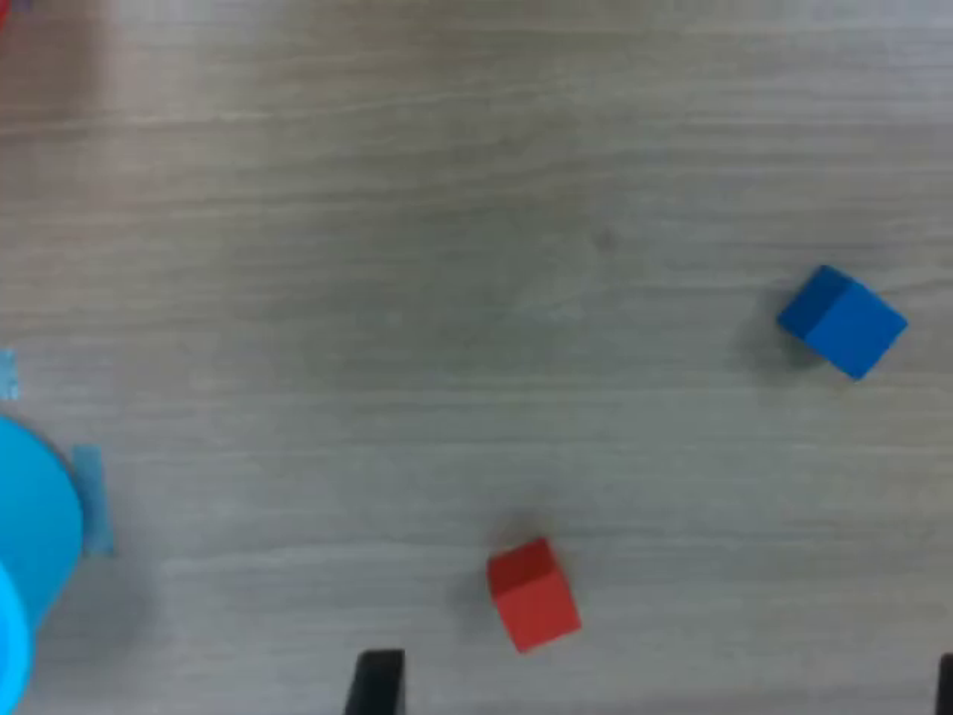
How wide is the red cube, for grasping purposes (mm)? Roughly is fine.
approximately 27 mm

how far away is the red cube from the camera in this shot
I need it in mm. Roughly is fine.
approximately 324 mm

